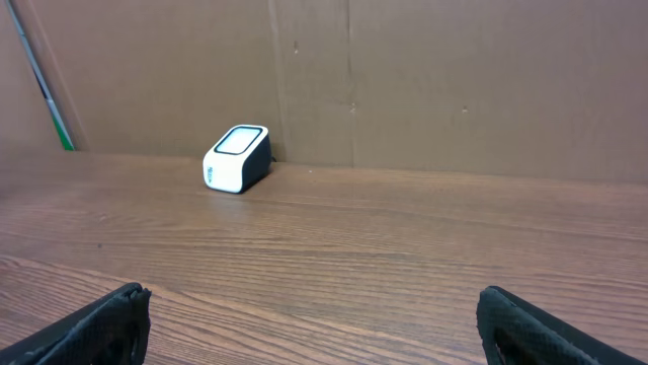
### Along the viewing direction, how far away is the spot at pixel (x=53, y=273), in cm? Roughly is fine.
41 centimeters

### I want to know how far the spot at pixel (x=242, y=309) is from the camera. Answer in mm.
337 millimeters

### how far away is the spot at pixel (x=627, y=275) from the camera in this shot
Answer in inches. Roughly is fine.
13 inches

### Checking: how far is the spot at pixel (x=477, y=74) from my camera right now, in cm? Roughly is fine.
52 centimeters

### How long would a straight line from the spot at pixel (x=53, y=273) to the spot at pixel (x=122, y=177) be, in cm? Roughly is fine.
31 centimeters

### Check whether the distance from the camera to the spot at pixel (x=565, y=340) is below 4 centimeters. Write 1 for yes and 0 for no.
0

